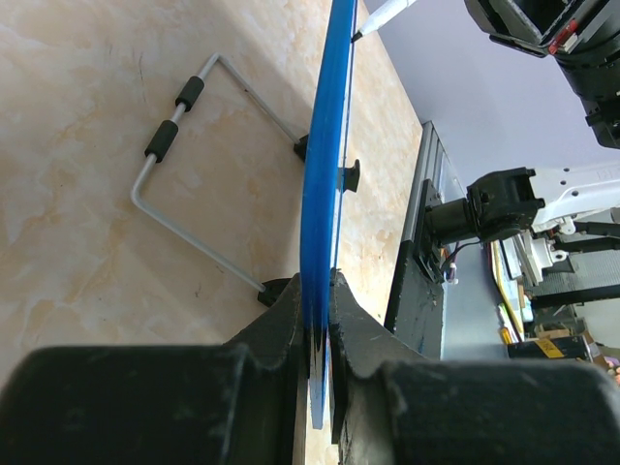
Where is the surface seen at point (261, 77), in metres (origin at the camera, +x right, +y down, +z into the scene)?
(-0.047, -0.135, 0.326)

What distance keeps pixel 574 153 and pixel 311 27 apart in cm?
61.7

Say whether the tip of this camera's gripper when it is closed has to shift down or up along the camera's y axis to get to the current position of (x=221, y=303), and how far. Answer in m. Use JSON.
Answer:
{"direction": "down", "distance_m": 0.023}

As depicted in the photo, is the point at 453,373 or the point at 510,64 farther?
the point at 510,64

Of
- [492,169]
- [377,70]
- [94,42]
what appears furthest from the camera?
[492,169]

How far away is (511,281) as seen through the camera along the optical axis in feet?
3.25

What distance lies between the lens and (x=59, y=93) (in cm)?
18.0

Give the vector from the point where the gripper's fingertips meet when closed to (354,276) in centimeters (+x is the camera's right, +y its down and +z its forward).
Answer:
(3.8, 2.4, 22.4)

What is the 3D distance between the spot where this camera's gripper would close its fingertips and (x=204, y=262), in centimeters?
10.2

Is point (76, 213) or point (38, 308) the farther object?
point (76, 213)

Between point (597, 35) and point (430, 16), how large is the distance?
490 mm

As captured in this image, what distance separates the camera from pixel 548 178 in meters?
0.48

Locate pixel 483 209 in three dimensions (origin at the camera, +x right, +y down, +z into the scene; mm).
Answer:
(228, -32, 509)

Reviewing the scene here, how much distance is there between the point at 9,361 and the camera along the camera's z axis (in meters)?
0.14

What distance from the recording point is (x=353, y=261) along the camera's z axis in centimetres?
37.9

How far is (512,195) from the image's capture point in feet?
1.61

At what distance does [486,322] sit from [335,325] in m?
0.76

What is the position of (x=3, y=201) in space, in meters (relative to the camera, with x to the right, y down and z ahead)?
(-0.126, -0.013, 0.151)

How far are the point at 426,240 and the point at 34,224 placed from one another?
18.73 inches

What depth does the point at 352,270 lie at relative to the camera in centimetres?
37.1

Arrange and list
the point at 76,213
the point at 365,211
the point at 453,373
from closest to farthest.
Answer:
1. the point at 453,373
2. the point at 76,213
3. the point at 365,211

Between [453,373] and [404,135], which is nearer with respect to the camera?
[453,373]

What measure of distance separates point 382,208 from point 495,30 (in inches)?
9.88

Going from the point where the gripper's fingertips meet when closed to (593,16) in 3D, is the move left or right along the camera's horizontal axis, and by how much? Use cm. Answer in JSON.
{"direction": "right", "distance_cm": 16.5}

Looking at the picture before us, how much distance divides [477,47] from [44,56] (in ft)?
2.31

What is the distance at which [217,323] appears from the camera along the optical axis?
223 mm

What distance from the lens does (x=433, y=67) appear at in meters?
0.72
